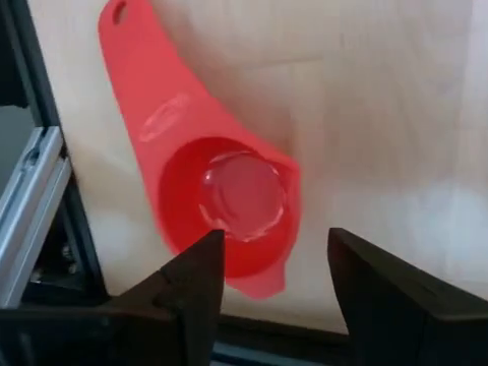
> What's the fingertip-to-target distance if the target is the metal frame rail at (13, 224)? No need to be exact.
5 inches
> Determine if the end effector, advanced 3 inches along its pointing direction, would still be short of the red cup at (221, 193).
no
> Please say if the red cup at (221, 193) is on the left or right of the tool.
left
